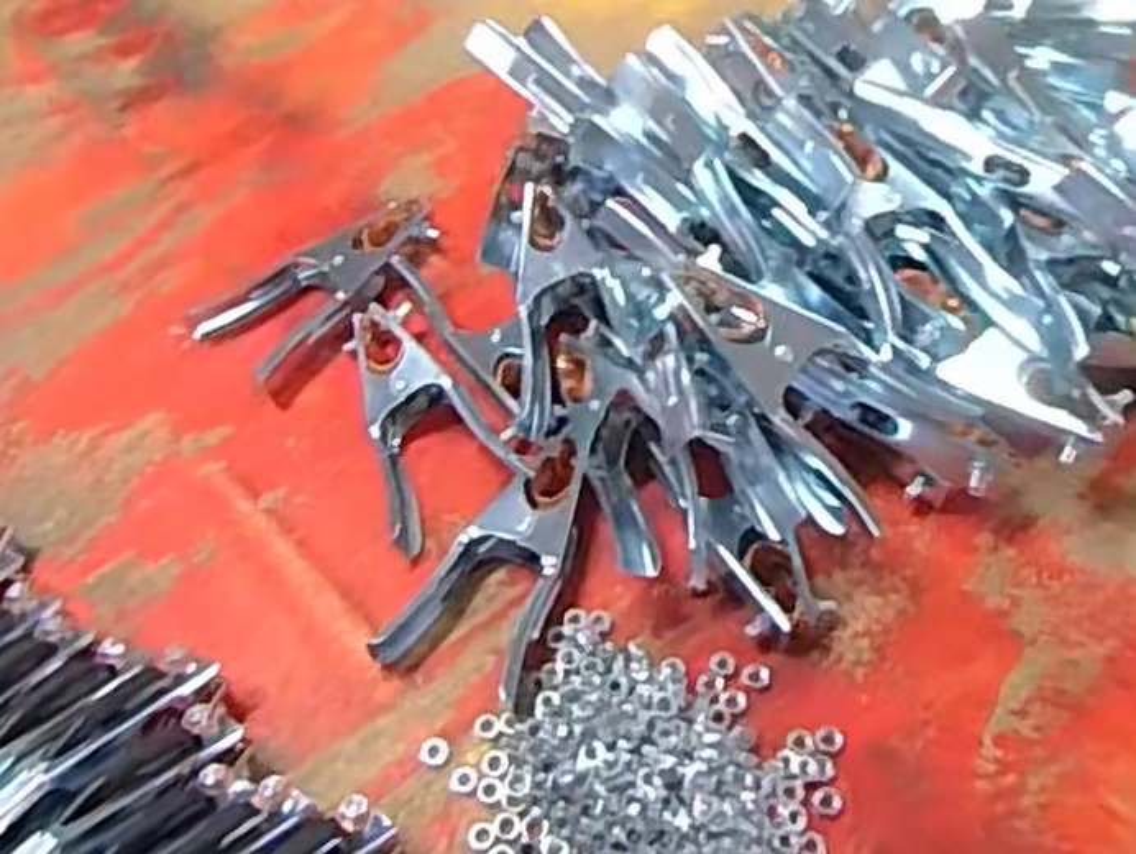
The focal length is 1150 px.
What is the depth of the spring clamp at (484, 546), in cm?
60.5
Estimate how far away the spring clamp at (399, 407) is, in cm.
65.7
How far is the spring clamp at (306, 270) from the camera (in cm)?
72.9
